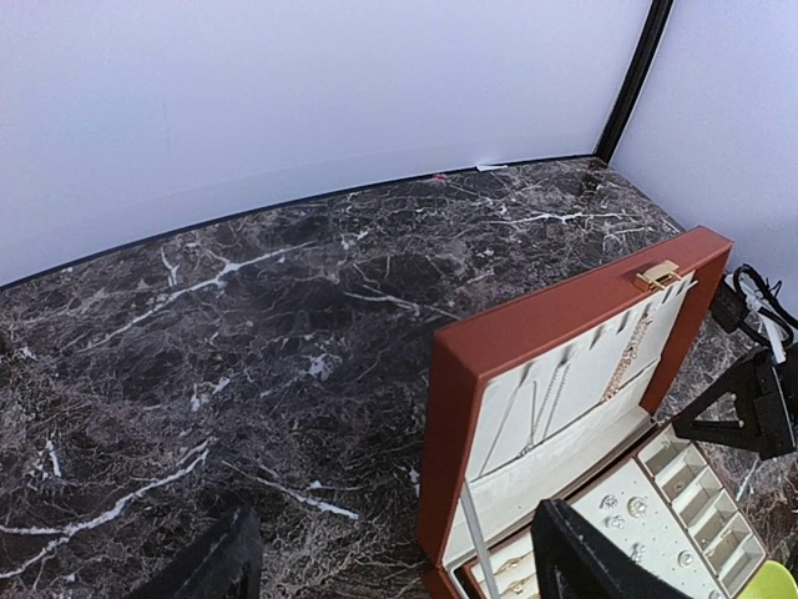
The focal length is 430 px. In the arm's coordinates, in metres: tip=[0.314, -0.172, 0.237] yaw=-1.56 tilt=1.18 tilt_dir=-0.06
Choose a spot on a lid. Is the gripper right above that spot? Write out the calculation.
Lid: pixel (546, 379)
Going straight down, the gripper lands at: (348, 594)
Error right in the image: about 0.087 m
Error up in the image: about 0.087 m
Image right, in the arm's axes = (cos(yaw), sin(yaw)) = (cos(-1.56), sin(-1.56)) = (0.011, -1.000)
Image up, in the arm's axes = (-sin(yaw), cos(yaw)) = (1.000, 0.011)
Move = error right * image right + error up * image up = 0.087 * (0.011, -1.000) + 0.087 * (1.000, 0.011) = (0.088, -0.086) m
Goal = tip + move = (0.314, -0.172) + (0.088, -0.086) = (0.402, -0.258) m
Distance to move = sqrt(0.088^2 + (-0.086)^2) = 0.123 m
Lined up (within 0.02 m)? 0.123 >= 0.02, so no
